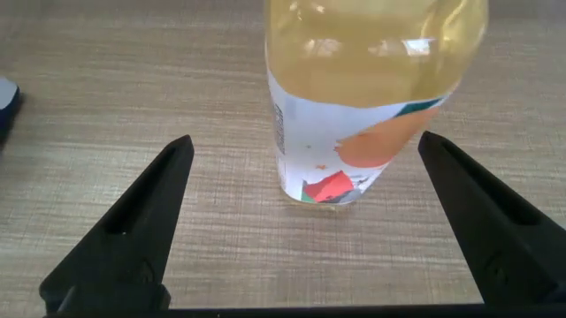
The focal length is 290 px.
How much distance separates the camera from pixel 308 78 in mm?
87

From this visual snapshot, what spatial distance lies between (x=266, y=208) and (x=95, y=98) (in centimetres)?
16.9

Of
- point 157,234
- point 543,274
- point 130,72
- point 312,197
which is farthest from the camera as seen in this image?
point 130,72

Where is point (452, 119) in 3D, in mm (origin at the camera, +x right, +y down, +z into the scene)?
(135, -29, 226)

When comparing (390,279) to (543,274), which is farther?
(390,279)

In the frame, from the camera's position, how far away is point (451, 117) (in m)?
0.23

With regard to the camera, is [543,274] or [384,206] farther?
[384,206]

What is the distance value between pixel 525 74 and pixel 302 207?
0.743ft

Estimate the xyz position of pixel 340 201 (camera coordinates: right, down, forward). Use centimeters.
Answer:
(3.6, 2.9, 18.1)

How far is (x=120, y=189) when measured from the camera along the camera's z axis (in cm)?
20.2

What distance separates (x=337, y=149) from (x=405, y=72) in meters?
0.04

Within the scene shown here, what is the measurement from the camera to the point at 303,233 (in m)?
0.19

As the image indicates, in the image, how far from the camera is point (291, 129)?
0.358ft

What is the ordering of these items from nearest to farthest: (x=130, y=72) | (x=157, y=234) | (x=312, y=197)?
(x=157, y=234), (x=312, y=197), (x=130, y=72)

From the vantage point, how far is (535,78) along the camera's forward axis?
0.24 m

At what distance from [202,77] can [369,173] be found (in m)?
0.17

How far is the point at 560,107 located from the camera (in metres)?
0.23

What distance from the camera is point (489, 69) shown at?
0.25 metres

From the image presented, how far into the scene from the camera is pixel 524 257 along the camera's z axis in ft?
0.22

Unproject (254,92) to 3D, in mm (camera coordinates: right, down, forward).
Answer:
(-24, -53, 237)

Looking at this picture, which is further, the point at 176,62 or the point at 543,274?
the point at 176,62

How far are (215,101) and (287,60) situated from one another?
0.517 ft

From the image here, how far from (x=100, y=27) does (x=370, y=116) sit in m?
0.28
